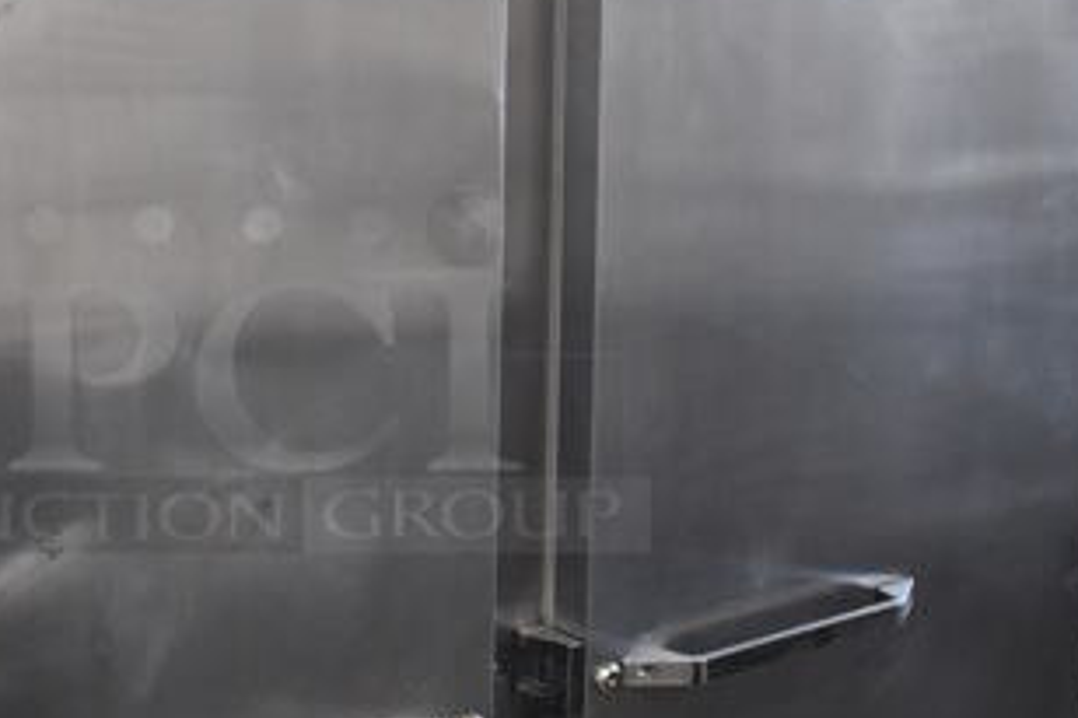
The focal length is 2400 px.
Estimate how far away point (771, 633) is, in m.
1.832
